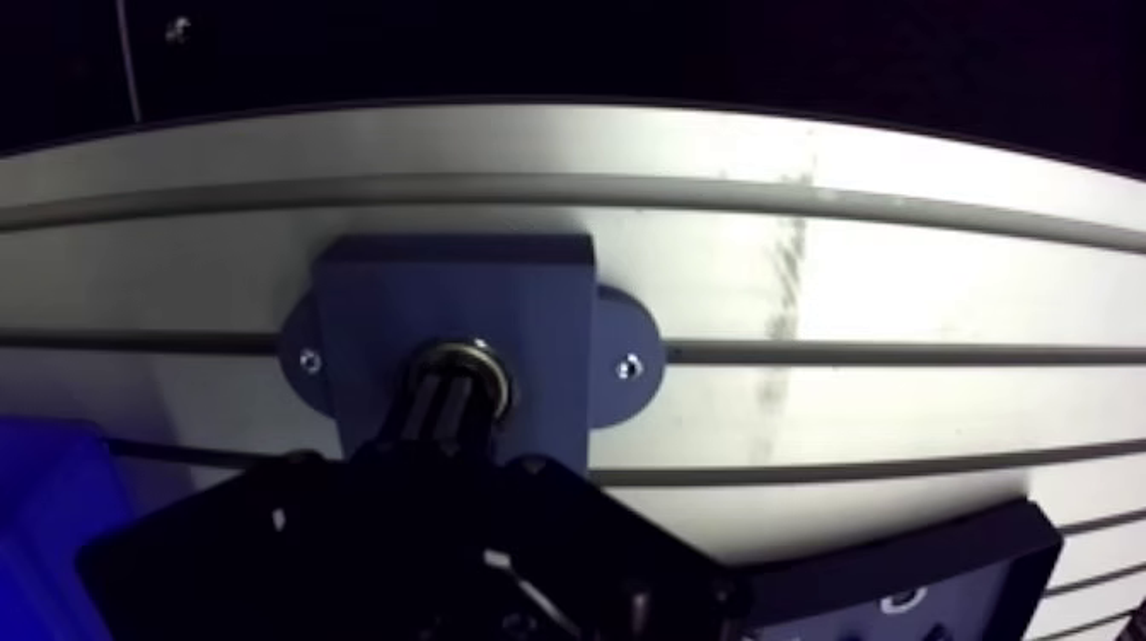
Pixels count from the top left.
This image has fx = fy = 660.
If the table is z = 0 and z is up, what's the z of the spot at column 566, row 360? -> approx. 2.2 cm
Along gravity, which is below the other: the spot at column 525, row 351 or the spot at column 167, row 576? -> the spot at column 525, row 351
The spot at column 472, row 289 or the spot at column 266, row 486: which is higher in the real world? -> the spot at column 266, row 486
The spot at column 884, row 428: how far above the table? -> approx. 0.0 cm
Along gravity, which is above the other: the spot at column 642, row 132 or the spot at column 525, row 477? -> the spot at column 525, row 477
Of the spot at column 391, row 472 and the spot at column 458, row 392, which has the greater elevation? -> the spot at column 391, row 472
